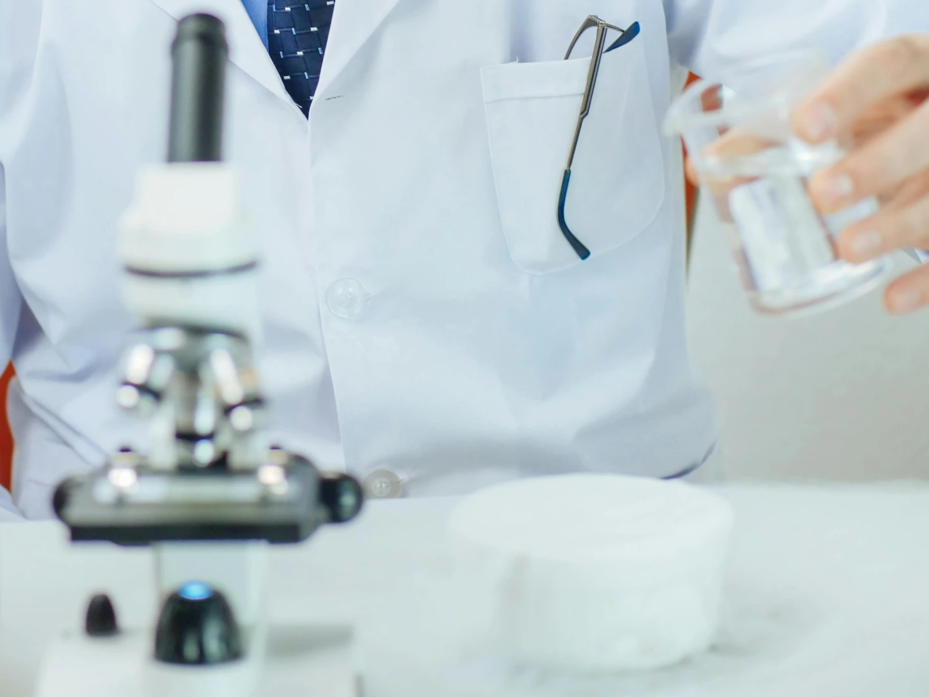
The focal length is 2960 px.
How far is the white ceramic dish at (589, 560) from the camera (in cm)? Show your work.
Edges: (448, 530), (732, 530)
Physical size ≈ 12.9 cm
Size in pixels = 732 - 448 = 284 px
Distance from the camera = focal length × physical size / size in pixels = 2960 × 12.9 / 284 = 134.5 cm
